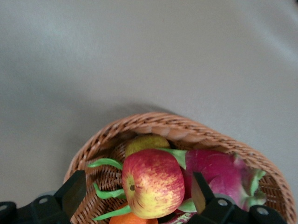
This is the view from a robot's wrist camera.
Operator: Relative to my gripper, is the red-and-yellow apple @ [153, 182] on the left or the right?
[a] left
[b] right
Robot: [b] right
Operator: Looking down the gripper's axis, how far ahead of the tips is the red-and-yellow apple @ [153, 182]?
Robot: 0.7 centimetres
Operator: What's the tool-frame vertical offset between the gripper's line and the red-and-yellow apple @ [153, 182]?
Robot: down by 0.4 centimetres
